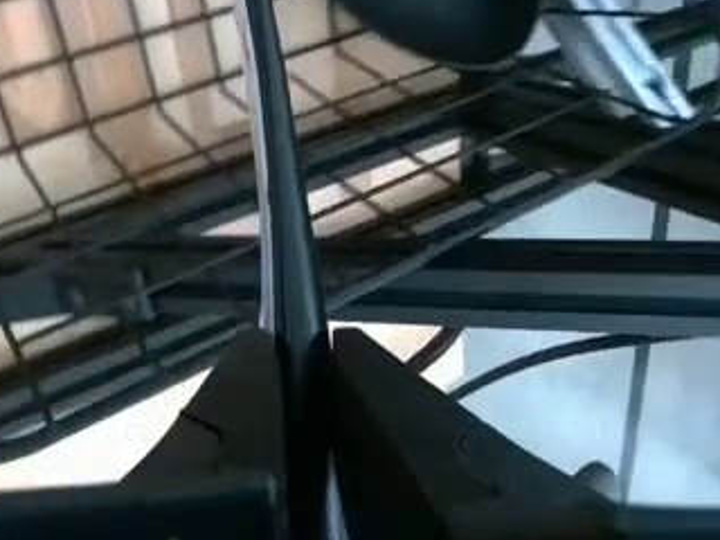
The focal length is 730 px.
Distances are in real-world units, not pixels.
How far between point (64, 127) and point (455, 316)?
15.8cm

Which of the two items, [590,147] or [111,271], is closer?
[111,271]

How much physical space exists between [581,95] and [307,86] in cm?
11.3

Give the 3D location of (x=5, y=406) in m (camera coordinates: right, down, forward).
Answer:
(-0.134, 0.052, 0.263)

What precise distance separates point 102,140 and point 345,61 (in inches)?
4.43

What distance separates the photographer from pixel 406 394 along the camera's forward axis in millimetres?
83

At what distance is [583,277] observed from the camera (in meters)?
0.210

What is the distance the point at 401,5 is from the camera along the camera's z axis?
28.0 cm

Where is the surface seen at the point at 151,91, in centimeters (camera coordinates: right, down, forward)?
(-8.1, -7.0, 27.4)

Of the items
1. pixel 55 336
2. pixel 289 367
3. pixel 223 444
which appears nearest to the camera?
pixel 223 444

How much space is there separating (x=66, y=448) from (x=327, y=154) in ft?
0.557

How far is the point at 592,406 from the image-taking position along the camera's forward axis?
2.308 metres

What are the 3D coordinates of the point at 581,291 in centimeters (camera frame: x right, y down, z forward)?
(6.0, 0.6, 21.1)

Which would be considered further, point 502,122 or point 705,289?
point 502,122

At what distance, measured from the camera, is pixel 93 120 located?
26.4 centimetres

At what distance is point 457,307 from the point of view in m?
0.215

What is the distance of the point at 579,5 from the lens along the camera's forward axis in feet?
0.974

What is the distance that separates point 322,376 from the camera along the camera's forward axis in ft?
0.298

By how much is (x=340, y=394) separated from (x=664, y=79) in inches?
10.21

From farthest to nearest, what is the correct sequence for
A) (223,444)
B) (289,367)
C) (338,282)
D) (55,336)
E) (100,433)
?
(100,433) → (55,336) → (338,282) → (289,367) → (223,444)

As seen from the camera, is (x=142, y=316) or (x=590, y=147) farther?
(x=590, y=147)

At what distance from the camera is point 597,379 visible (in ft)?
7.465

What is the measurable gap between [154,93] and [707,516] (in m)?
0.267
